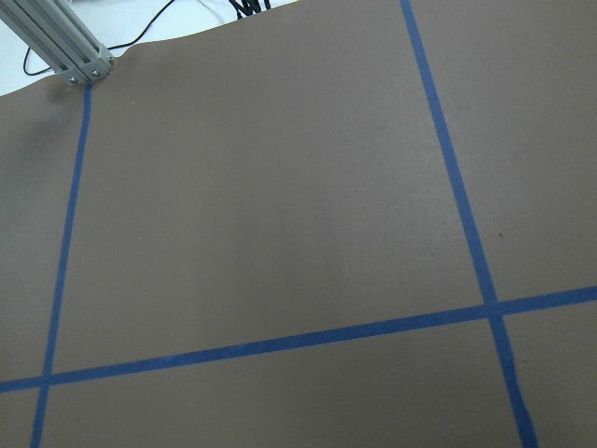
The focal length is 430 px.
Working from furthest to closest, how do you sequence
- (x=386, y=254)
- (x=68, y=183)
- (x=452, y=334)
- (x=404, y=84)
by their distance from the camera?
(x=68, y=183), (x=404, y=84), (x=386, y=254), (x=452, y=334)

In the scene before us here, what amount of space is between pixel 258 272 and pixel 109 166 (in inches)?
9.17

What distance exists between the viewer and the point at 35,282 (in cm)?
44.7

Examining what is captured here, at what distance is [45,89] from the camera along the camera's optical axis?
0.58m

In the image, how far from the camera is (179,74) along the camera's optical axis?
521 mm

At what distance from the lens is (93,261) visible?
438 mm

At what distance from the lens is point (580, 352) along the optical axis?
0.972 ft

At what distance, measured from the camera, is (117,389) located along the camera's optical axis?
0.37 m

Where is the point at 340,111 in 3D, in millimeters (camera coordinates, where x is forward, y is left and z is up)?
(434, -42, 112)

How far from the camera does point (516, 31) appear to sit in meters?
0.42

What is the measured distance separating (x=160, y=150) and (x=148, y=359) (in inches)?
8.84

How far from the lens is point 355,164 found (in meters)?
0.41

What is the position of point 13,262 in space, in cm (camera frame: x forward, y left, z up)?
(46.7, 31.0, -4.4)

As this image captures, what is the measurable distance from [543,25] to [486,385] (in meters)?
0.34

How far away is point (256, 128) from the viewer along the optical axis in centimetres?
45.5

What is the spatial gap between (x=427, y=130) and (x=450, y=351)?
0.20 metres

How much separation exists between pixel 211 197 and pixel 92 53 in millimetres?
260

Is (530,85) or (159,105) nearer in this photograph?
(530,85)

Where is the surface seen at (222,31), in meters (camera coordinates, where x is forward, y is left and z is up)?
(0.532, 0.095, 0.237)

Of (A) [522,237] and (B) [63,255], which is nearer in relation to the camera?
(A) [522,237]

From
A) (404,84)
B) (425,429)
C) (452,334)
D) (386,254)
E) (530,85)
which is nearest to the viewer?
(425,429)

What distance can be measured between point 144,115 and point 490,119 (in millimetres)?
376

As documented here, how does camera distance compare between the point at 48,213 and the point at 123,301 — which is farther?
the point at 48,213
